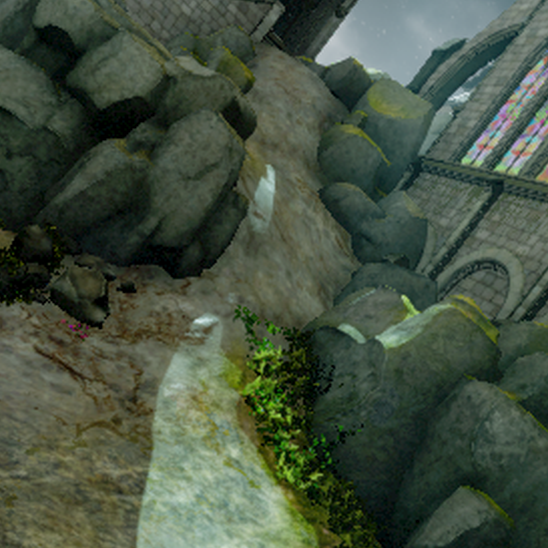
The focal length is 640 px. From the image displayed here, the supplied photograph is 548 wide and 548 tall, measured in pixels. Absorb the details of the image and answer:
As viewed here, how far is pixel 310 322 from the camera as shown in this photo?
1729 cm

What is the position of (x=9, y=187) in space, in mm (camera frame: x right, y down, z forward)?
(-6204, -1914, 16238)

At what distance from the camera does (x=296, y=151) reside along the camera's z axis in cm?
2400

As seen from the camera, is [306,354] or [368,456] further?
[306,354]

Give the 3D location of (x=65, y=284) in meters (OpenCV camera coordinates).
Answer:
(-4.08, 0.29, 13.21)

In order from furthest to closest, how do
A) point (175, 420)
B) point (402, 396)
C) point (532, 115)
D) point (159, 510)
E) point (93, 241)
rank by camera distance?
point (532, 115)
point (93, 241)
point (402, 396)
point (175, 420)
point (159, 510)

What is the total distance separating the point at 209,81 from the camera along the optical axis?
1643cm

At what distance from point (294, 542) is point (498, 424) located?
465 centimetres

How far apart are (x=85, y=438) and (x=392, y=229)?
1569 cm

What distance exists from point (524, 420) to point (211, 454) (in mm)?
6091

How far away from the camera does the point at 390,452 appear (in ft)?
43.9

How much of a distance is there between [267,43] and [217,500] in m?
22.7

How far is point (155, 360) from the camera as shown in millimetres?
13061

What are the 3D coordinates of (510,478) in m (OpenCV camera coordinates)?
(4.59, 3.97, 11.66)

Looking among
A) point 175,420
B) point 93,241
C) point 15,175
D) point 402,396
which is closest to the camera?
point 175,420

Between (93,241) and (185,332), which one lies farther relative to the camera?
(93,241)

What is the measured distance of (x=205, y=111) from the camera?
1593cm

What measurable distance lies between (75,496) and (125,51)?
1161 centimetres

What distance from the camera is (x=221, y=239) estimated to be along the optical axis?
53.0ft

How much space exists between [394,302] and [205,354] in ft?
17.2

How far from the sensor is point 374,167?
25194 mm

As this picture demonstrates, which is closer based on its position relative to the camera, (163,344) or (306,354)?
(163,344)

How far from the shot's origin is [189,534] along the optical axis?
9.21 m
